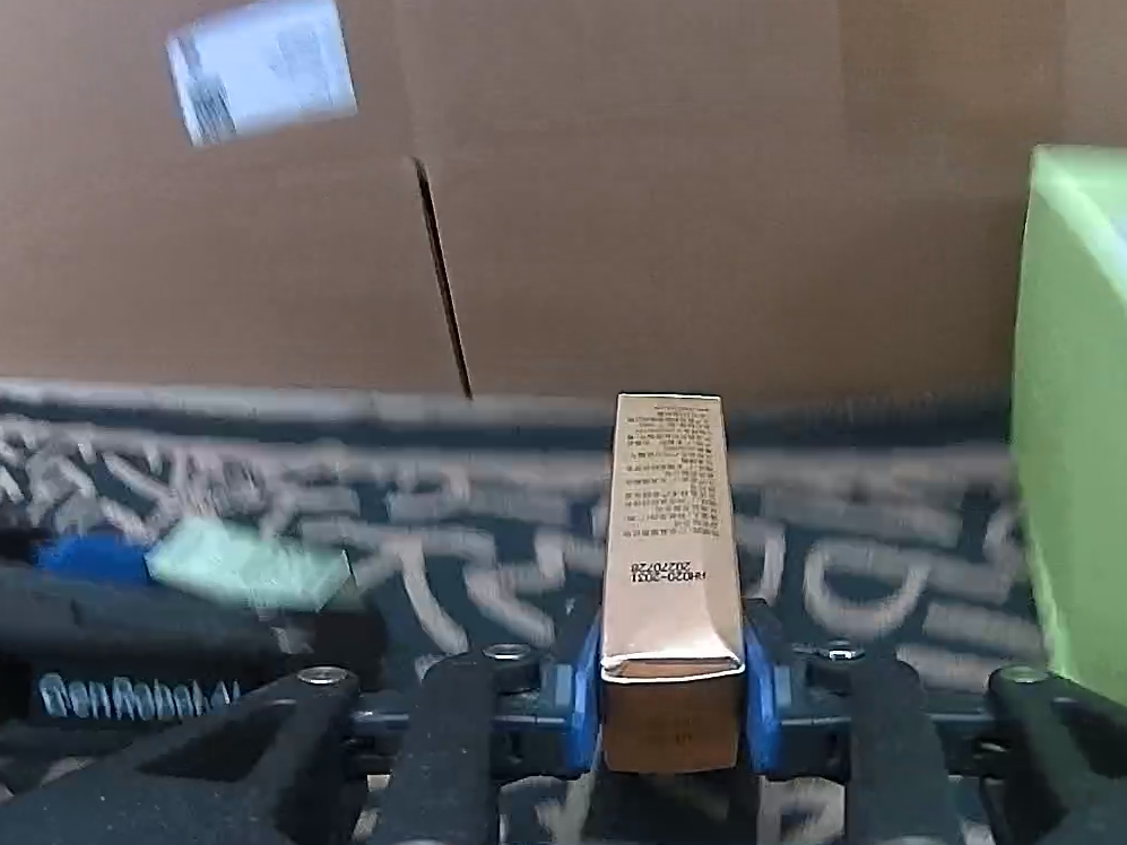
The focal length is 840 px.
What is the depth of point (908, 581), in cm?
20.9
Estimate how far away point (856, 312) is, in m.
0.28
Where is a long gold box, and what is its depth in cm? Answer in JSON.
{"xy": [668, 505], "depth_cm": 14.4}
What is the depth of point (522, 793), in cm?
15.8
